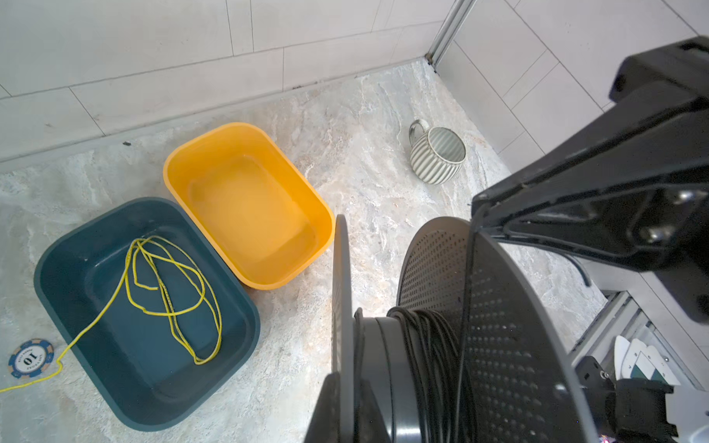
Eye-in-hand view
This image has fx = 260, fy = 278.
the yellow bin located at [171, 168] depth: 14 inches
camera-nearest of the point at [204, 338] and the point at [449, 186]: the point at [204, 338]
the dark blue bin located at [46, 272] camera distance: 11 inches
